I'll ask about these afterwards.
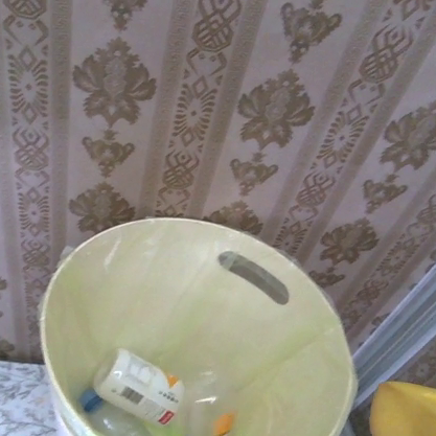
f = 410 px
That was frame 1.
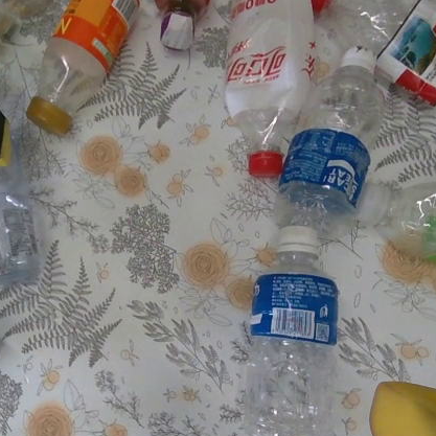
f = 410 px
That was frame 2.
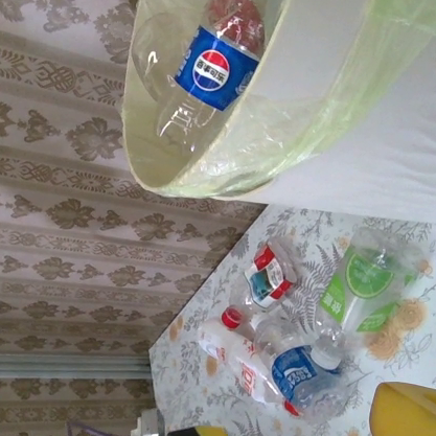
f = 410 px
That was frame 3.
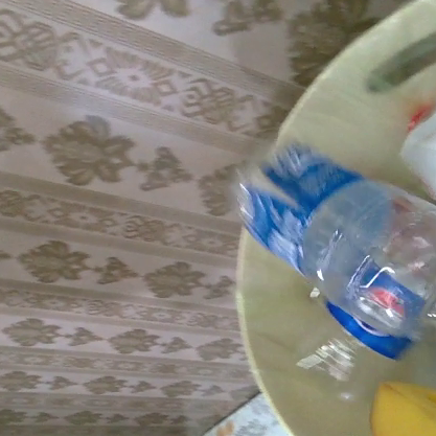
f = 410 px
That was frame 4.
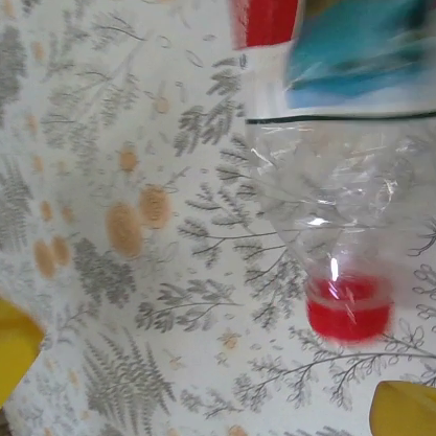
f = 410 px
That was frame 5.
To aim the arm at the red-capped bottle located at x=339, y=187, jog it 0.076 m to the right and 0.021 m up.
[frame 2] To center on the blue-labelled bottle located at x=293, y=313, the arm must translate right.
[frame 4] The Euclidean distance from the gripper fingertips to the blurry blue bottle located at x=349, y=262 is 0.147 m.
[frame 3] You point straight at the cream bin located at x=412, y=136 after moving 0.143 m to the right and 0.032 m up.
